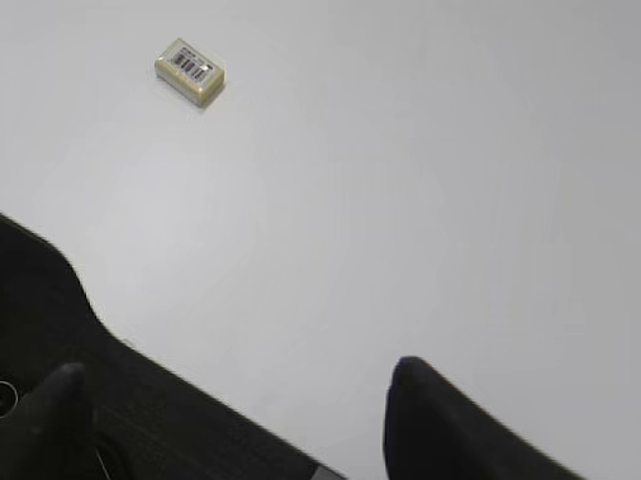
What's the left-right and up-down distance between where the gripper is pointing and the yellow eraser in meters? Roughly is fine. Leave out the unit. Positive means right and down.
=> [-0.03, -0.04]
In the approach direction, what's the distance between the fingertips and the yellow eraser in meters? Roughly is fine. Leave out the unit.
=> 0.24
